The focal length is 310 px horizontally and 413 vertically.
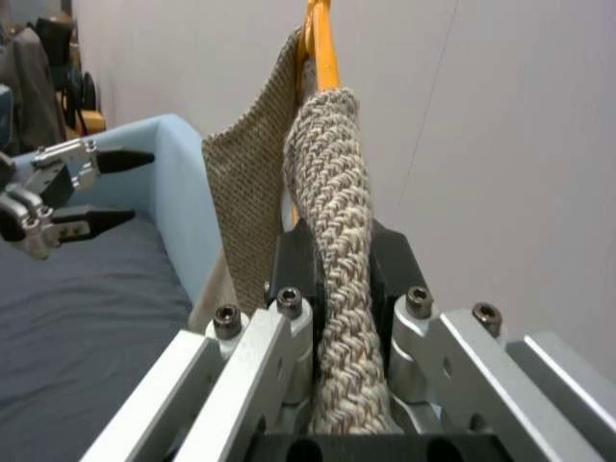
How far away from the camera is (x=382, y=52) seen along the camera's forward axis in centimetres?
61.1

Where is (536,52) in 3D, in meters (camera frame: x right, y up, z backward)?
(0.319, 0.187, -0.426)

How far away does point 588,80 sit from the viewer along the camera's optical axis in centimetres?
39.3

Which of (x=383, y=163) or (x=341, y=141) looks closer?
(x=341, y=141)

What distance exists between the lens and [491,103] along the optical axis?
1.570 feet

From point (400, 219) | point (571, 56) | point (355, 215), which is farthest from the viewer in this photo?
point (400, 219)

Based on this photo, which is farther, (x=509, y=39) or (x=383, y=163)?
(x=383, y=163)

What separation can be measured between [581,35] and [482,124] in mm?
135

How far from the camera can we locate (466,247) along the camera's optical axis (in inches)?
21.07

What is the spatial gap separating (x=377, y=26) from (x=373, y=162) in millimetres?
199

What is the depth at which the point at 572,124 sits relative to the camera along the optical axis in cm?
41.0

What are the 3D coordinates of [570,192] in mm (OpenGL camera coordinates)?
(359, 41, -418)

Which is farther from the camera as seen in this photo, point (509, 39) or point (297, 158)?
point (509, 39)

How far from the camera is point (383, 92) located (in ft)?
2.044

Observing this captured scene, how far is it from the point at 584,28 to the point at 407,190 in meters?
0.298

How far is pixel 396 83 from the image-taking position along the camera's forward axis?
59.8 centimetres

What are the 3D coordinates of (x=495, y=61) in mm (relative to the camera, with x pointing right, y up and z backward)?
(286, 194, -466)

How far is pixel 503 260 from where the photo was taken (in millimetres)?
490

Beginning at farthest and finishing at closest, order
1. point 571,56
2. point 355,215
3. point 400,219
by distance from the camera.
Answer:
point 400,219 → point 571,56 → point 355,215

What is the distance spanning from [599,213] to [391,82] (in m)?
0.358

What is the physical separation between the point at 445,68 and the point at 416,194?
171mm

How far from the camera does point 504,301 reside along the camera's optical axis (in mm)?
493

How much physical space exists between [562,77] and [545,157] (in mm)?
79
